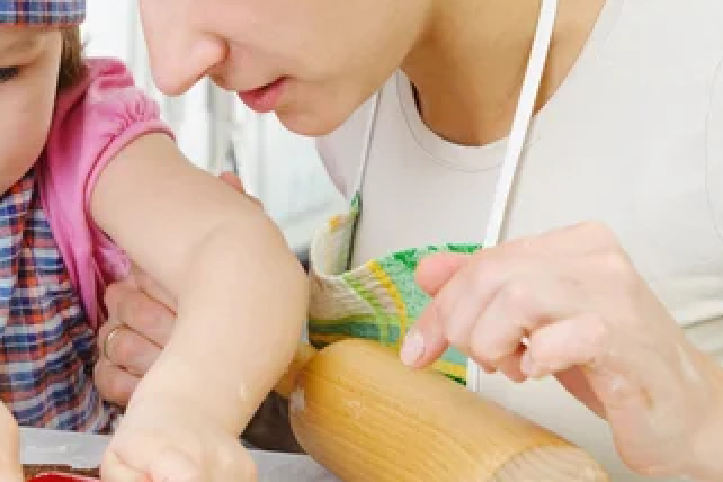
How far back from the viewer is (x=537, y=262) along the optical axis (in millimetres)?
822

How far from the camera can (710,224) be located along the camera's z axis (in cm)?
104

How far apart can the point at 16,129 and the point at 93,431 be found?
28 centimetres

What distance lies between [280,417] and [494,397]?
0.27m

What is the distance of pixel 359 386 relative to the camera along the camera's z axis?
0.99 meters

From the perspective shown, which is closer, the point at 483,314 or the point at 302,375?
the point at 483,314

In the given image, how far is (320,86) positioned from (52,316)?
1.24ft

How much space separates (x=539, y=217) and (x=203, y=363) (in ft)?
0.78

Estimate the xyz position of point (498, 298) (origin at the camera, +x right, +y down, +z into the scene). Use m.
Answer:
(0.06, 0.03, 0.82)

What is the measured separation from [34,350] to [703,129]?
52 cm

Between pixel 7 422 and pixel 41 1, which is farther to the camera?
pixel 41 1

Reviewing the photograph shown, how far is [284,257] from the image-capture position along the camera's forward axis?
3.52 ft

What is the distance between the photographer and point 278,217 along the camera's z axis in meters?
2.76

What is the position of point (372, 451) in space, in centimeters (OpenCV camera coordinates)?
(1, 11, 96)

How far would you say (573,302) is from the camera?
81 centimetres

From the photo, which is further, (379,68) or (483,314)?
(379,68)

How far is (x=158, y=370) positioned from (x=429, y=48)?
0.31 meters

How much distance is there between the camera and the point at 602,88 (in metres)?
1.08

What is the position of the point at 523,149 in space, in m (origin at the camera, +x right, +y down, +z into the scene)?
(0.10, -0.06, 1.10)

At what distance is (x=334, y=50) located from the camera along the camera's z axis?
0.99 metres

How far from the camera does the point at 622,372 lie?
0.82m
